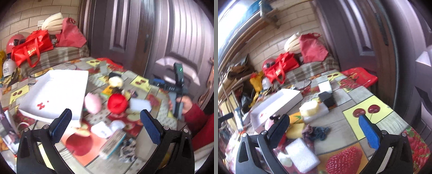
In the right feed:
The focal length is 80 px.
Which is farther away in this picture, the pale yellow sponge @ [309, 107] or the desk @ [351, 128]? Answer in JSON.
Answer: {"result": "pale yellow sponge"}
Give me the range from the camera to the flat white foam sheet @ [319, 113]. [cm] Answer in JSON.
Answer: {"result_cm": 26.0}
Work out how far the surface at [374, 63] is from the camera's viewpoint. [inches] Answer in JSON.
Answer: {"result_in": 20.0}
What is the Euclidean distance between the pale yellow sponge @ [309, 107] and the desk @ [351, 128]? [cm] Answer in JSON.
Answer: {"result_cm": 13.8}
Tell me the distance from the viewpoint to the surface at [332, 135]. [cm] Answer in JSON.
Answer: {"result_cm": 18.6}
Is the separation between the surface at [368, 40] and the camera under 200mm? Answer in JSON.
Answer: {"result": false}
